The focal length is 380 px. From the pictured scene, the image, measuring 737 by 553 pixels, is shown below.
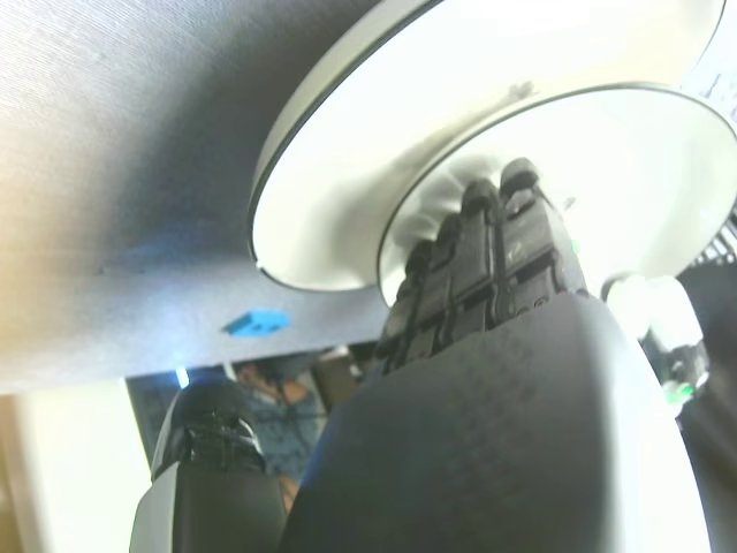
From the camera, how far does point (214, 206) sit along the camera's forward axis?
144mm

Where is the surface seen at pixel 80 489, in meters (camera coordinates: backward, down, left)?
(-0.394, 0.207, 0.334)

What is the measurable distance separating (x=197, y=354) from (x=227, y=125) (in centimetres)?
22.5

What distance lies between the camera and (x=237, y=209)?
0.151 meters

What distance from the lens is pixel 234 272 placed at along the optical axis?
19.8 cm

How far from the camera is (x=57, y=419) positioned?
1.341 ft

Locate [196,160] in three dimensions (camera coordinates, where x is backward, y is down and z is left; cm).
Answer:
(-12.0, -4.2, 6.3)

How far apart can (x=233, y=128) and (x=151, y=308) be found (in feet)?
0.411

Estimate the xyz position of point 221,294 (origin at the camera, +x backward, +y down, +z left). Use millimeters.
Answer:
(-215, 0, 98)

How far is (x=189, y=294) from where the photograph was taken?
0.653ft

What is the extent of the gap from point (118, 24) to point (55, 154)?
42mm

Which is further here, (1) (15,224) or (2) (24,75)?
(1) (15,224)

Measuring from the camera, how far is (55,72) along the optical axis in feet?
0.260

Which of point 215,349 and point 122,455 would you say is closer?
point 215,349

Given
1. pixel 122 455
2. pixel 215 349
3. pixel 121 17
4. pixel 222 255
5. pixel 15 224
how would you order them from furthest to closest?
pixel 122 455 > pixel 215 349 > pixel 222 255 > pixel 15 224 > pixel 121 17

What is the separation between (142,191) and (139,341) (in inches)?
5.51

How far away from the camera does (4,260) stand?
122mm

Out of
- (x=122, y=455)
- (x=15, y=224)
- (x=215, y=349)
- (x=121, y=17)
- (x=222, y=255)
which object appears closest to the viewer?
(x=121, y=17)

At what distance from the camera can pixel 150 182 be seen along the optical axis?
12.0 centimetres

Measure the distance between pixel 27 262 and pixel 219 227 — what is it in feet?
0.209

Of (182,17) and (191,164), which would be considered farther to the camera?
(191,164)

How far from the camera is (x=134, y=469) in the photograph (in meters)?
0.432

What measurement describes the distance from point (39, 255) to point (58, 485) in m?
0.407
